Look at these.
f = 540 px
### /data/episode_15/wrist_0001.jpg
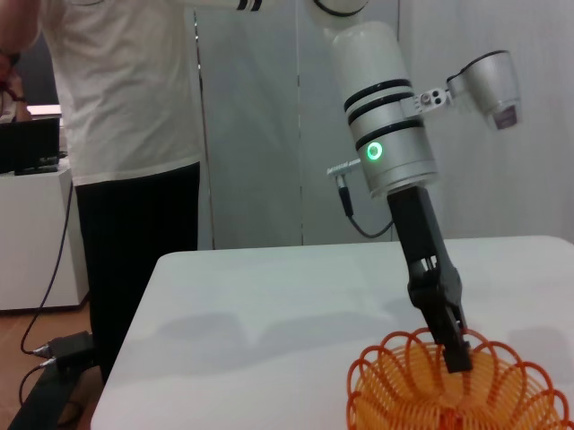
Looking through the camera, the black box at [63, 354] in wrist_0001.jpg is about 167.3 centimeters away.
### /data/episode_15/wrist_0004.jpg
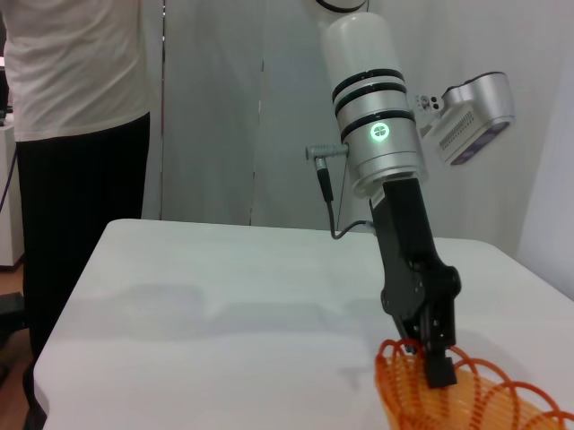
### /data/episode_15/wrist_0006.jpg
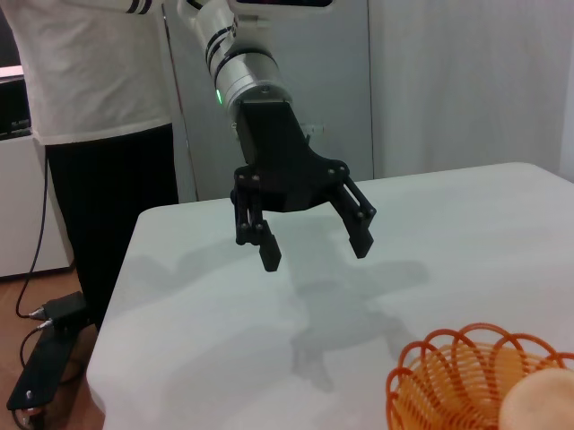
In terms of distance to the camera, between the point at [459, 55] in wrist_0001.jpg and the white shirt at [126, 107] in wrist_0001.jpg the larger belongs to the point at [459, 55] in wrist_0001.jpg.
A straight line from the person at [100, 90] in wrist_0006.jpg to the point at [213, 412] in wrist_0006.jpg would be 75.3 centimeters long.
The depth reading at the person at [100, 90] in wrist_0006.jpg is 97.8 centimeters.
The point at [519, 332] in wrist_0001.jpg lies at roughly 55.5 centimeters from the camera.
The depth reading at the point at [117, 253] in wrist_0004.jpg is 65.5 centimeters.
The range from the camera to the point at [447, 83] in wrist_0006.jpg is 123.2 centimeters.
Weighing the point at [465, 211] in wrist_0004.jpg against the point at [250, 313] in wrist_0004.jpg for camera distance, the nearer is the point at [250, 313] in wrist_0004.jpg.
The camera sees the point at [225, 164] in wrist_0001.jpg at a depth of 177.8 centimeters.
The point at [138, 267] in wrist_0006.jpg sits 60.2 centimeters from the camera.
